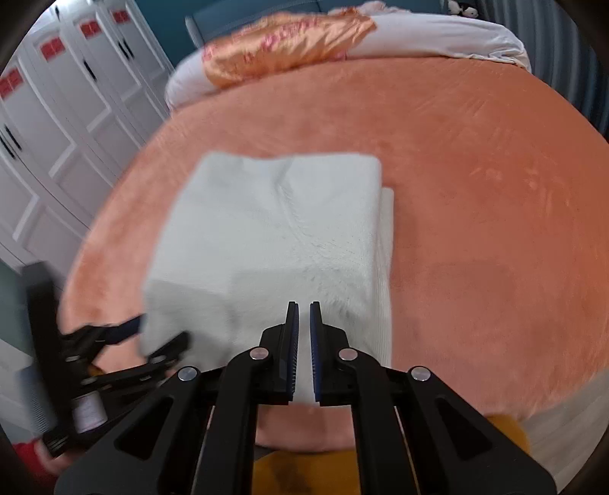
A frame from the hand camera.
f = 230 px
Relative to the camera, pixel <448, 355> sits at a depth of 6.2 inches.
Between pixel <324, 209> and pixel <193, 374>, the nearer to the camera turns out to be pixel <193, 374>.
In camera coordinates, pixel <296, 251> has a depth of 7.1 inches.
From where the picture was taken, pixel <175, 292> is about 7.2 inches away.
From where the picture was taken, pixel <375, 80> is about 18.7 inches away.
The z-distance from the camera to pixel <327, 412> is 6.6 inches.
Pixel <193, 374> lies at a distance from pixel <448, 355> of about 7.5 inches.
